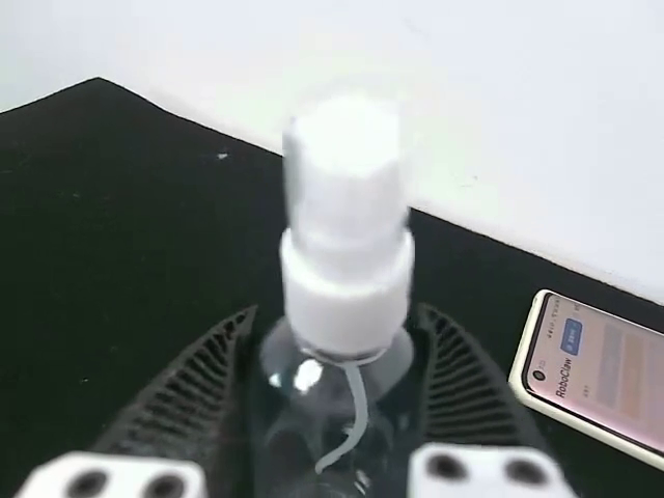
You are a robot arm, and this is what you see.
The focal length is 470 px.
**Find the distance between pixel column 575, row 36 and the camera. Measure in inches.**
Somewhere near 10.1 inches.

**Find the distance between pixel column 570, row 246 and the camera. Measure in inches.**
Somewhere near 11.8 inches.

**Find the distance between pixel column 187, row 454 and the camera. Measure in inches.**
Somewhere near 3.4 inches.

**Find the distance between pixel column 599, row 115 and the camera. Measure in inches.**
Somewhere near 10.5 inches.

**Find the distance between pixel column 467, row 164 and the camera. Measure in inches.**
Somewhere near 12.6 inches.

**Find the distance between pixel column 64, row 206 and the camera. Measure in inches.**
Somewhere near 11.3 inches.

